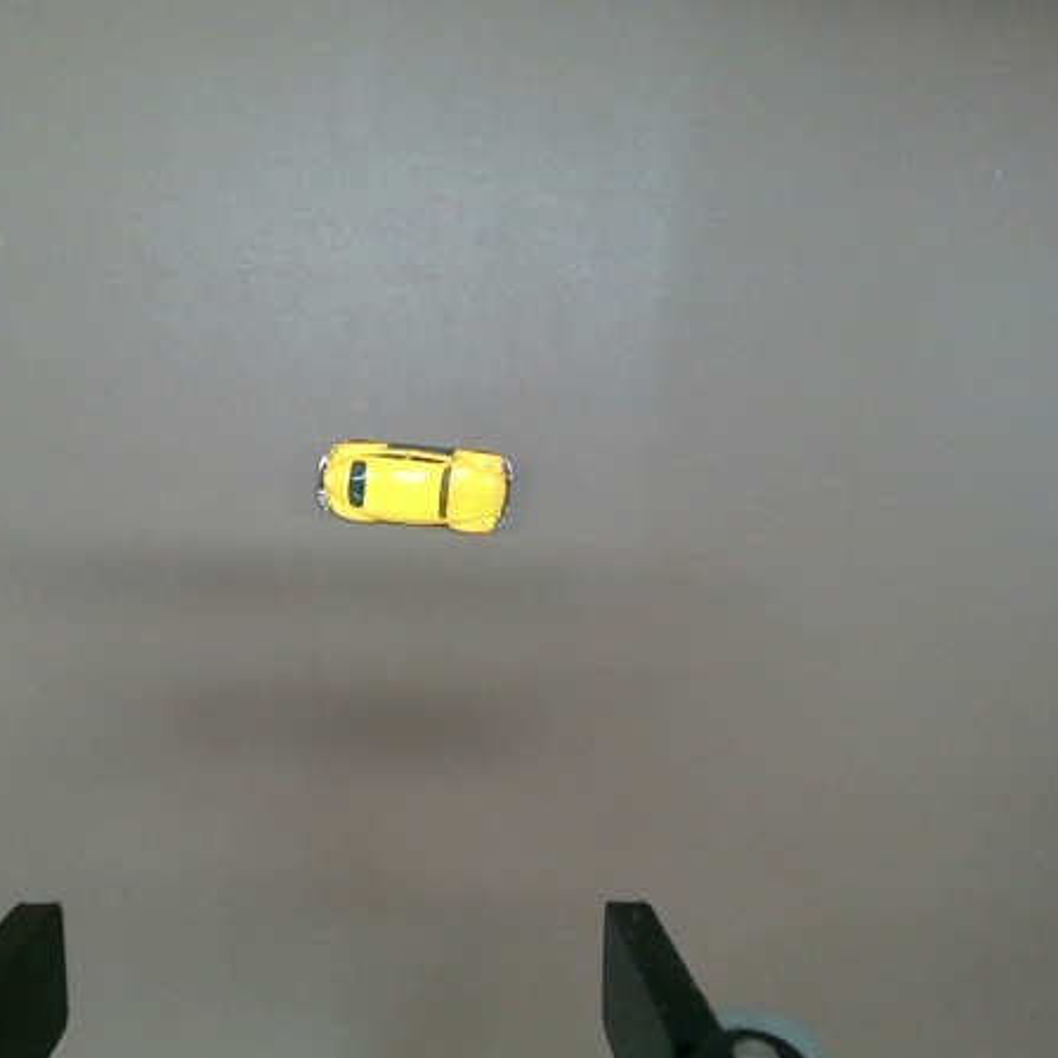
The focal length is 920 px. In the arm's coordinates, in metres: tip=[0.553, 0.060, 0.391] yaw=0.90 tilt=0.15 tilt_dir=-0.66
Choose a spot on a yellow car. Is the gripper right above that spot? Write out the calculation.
Yellow car: pixel (374, 482)
Where the gripper would land: (376, 524)
Gap right in the picture: about 0.000 m
Gap up in the picture: about 0.029 m
Picture right, in the arm's axes = (cos(yaw), sin(yaw)) = (cos(0.90), sin(0.90)) = (0.622, 0.783)
Picture up, in the arm's axes = (-sin(yaw), cos(yaw)) = (-0.783, 0.622)
Move = gap right * picture right + gap up * picture up = 0.000 * (0.622, 0.783) + 0.029 * (-0.783, 0.622) = (-0.023, 0.018) m
Goal = tip + move = (0.553, 0.060) + (-0.023, 0.018) = (0.530, 0.078) m
Distance to move = sqrt((-0.023)^2 + 0.018^2) = 0.029 m
Lined up (within 0.02 m)? 0.029 >= 0.02, so no
